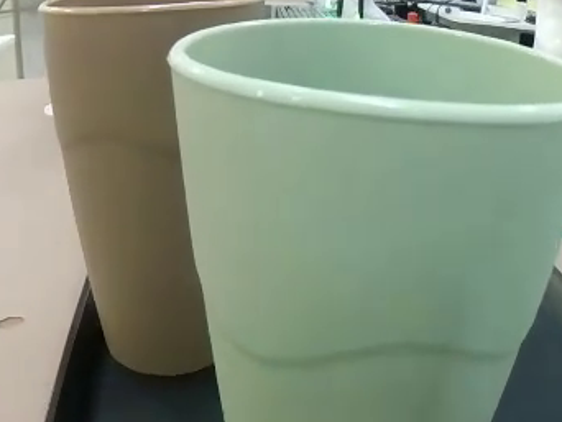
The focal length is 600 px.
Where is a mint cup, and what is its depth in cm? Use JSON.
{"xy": [383, 173], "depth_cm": 8.2}
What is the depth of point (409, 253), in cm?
9.1
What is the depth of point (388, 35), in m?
0.149
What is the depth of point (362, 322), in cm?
9.9
